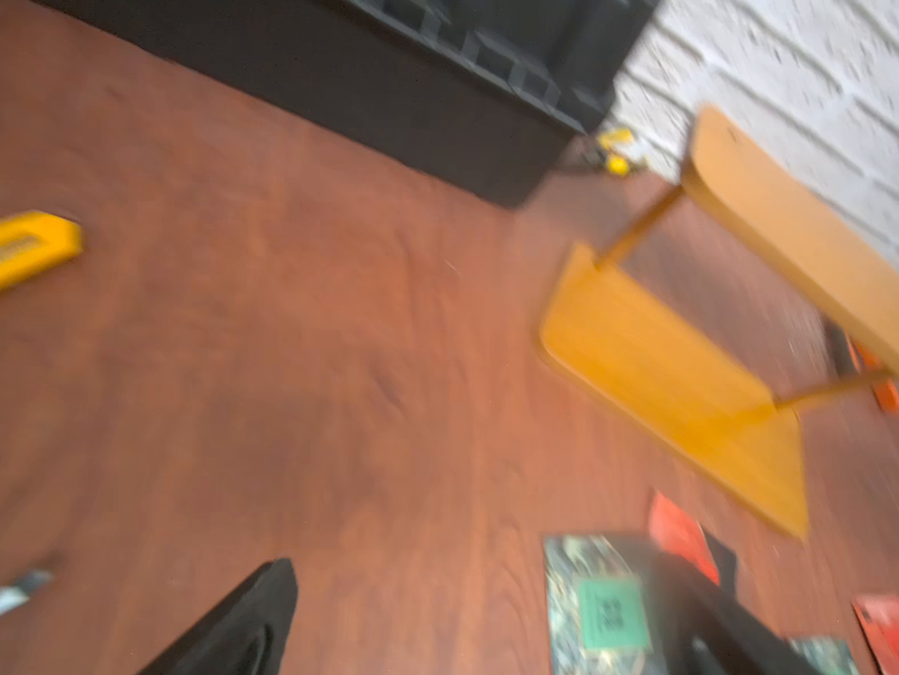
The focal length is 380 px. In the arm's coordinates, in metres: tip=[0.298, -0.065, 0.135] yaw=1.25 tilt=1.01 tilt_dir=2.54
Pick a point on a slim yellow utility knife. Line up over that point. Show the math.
Slim yellow utility knife: pixel (40, 244)
Where the gripper would land: (373, 569)
Error right in the image ≈ -0.183 m
Error up in the image ≈ 0.135 m
Image right, in the arm's axes = (cos(yaw), sin(yaw)) = (cos(1.25), sin(1.25)) = (0.315, 0.949)
Image up, in the arm's axes = (-sin(yaw), cos(yaw)) = (-0.949, 0.315)
Move = error right * image right + error up * image up = -0.183 * (0.315, 0.949) + 0.135 * (-0.949, 0.315) = (-0.186, -0.131) m
New position = tip + move = (0.298, -0.065) + (-0.186, -0.131) = (0.112, -0.196) m
Length of the move = sqrt((-0.186)^2 + (-0.131)^2) = 0.228 m
Already lined up (within 0.02 m)? 0.228 >= 0.02, so no
